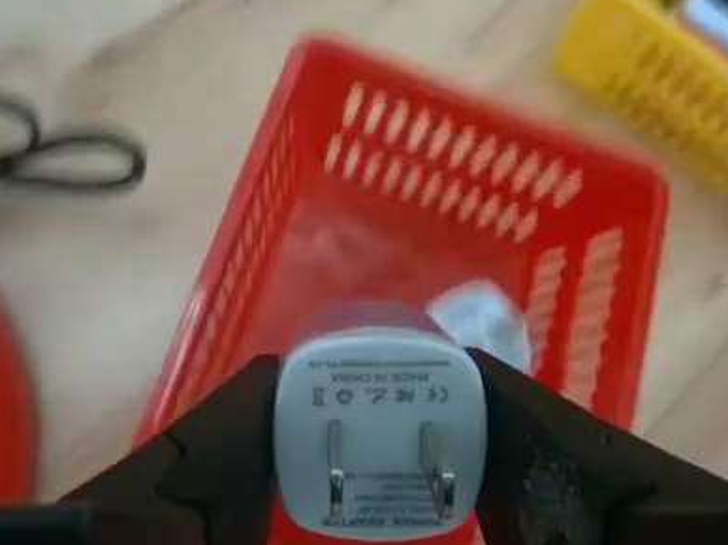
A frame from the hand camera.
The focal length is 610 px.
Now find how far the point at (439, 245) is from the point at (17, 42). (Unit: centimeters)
16.3

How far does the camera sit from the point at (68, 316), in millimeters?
185

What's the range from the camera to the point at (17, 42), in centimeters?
20.1

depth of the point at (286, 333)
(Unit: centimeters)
19.7

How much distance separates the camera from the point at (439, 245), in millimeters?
215

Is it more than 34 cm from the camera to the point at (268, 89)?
Nope.

